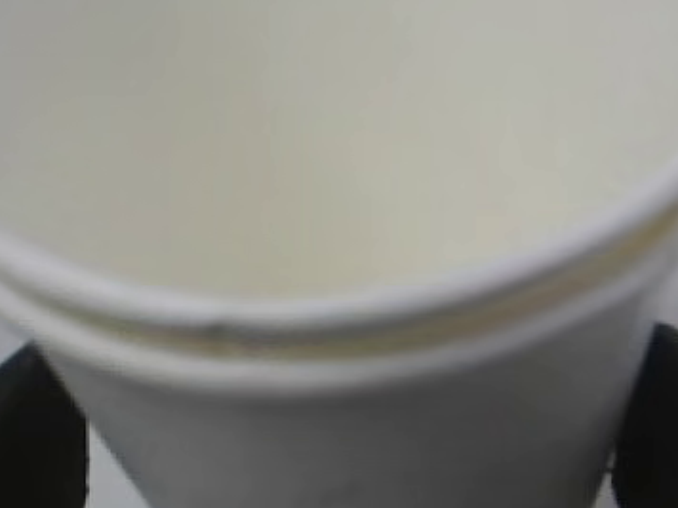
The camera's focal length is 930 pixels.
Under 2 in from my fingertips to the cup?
Yes.
